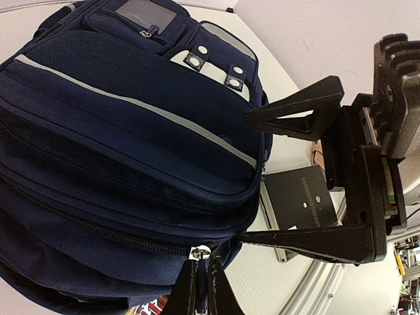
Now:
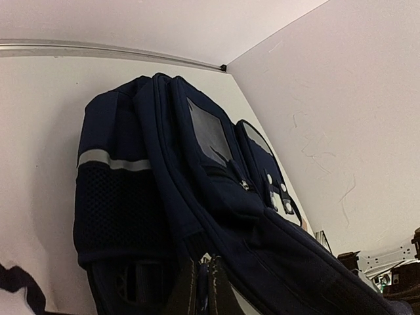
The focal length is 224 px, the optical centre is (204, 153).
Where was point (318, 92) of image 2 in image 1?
[322, 10]
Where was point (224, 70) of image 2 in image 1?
[231, 12]
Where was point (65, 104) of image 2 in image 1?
hidden
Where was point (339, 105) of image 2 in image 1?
[347, 18]
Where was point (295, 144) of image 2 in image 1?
[311, 68]
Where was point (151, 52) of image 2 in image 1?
out of view
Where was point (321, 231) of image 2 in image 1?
hidden
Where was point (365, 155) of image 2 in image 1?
hidden
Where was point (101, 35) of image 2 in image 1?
out of view
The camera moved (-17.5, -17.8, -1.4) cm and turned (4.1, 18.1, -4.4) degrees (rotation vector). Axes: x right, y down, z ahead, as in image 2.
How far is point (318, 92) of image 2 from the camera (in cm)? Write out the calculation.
Match in image 1: (322, 10)
Lens distortion: too large to triangulate
Depth ≈ 67.7 cm
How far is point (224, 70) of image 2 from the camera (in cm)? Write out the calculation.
Match in image 1: (231, 12)
Lens distortion: too large to triangulate
Depth ≈ 81.1 cm
